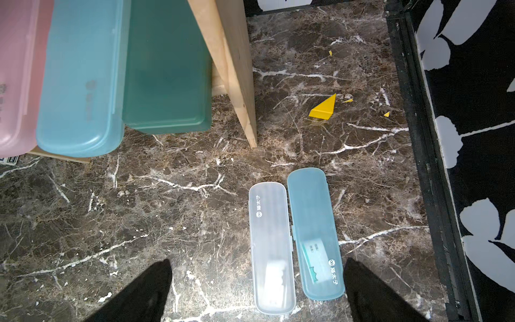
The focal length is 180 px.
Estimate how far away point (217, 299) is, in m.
0.343
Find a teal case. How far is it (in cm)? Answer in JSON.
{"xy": [313, 228], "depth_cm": 33.2}
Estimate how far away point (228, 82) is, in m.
0.166
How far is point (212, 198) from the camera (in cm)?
37.4
